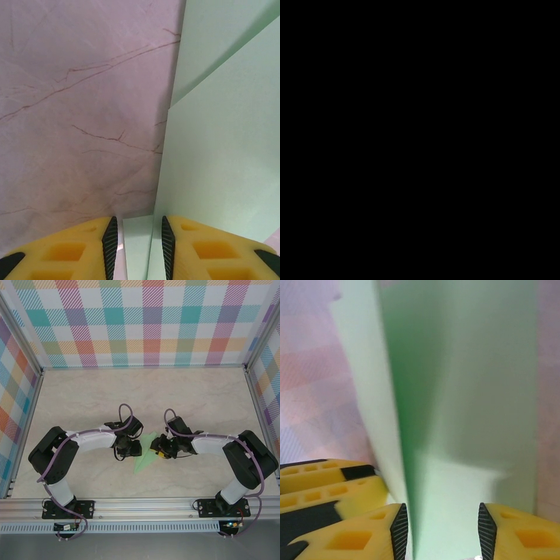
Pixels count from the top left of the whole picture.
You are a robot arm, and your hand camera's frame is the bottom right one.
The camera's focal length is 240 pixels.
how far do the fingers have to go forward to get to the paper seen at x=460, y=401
Around 1.3 centimetres

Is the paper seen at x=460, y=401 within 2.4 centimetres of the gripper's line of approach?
No

